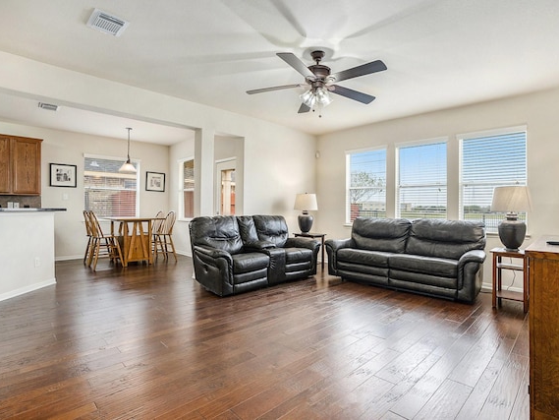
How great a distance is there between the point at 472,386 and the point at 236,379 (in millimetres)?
1470

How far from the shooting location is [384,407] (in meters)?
1.75

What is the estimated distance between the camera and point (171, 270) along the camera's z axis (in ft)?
18.5

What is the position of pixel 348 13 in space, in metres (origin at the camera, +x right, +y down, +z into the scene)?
(0.54, -1.54, 2.51)

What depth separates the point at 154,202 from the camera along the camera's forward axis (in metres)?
8.10

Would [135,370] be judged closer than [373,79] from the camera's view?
Yes

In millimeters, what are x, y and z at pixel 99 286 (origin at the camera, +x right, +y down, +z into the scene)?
(-2433, 1040, 4503)

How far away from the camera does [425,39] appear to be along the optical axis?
113 inches

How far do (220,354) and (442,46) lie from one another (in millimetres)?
3319

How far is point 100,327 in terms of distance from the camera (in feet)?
9.83

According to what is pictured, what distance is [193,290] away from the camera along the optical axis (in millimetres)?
4290

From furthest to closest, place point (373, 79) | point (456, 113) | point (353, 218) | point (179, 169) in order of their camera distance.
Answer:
point (179, 169) > point (353, 218) > point (456, 113) > point (373, 79)

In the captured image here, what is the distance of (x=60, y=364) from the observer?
2.28 m

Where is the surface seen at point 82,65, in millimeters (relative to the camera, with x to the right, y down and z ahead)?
(-2139, -1570, 3611)

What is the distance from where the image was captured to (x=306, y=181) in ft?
21.5

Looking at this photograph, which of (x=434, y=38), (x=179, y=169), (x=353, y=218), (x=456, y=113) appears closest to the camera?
(x=434, y=38)

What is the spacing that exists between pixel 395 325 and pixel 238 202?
3.44m

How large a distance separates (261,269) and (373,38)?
9.62 ft

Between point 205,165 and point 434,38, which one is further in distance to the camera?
point 205,165

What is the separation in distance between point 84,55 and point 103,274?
10.9ft

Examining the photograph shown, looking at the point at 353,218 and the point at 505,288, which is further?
the point at 353,218

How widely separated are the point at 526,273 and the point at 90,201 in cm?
784

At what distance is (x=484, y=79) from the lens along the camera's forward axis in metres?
3.67
